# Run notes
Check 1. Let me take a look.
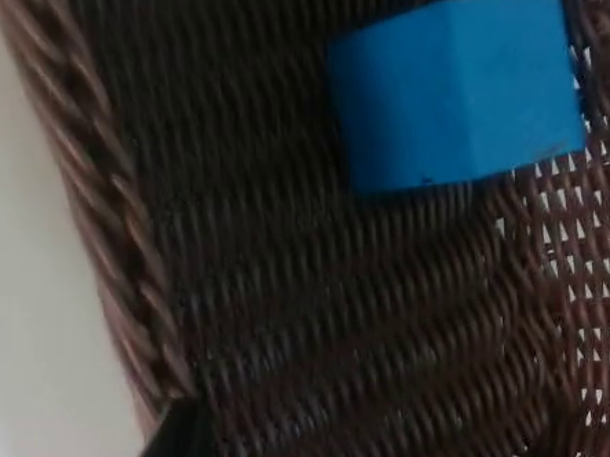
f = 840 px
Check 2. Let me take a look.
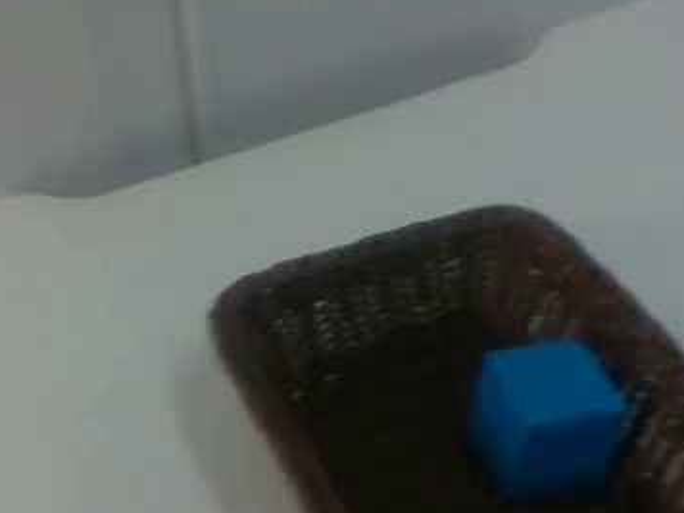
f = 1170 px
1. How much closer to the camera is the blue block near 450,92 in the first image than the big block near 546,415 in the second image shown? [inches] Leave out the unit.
11.4
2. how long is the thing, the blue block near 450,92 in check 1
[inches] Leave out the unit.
3.1
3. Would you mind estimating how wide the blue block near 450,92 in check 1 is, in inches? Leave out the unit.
1.9
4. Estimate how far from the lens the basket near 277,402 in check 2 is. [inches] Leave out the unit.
20.9
